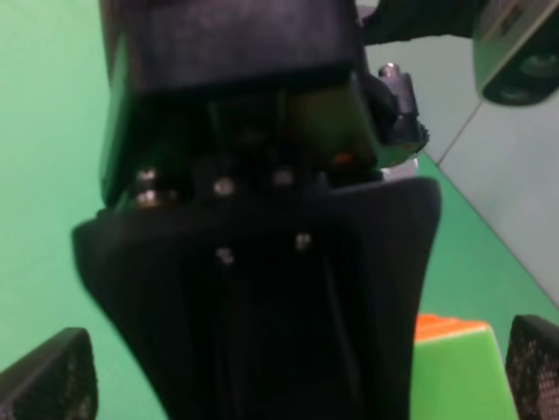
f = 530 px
d_depth(the point at (502, 223), the point at (382, 108)) (mm) ... 424
nearer the camera, the point at (241, 231) or the point at (104, 336) ... point at (241, 231)
the point at (104, 336) / the point at (265, 281) distance (mm) ... 319
lens-to-point at (159, 365) distance (mm) ... 81
Distance (the point at (382, 108), the point at (159, 365)) (mm) ... 70
the point at (265, 281) distance from viewpoint (mm) ... 83
3D distance between the point at (502, 223) and the point at (287, 220) (mm) ... 512
camera range to the point at (287, 220) (mm) ... 78
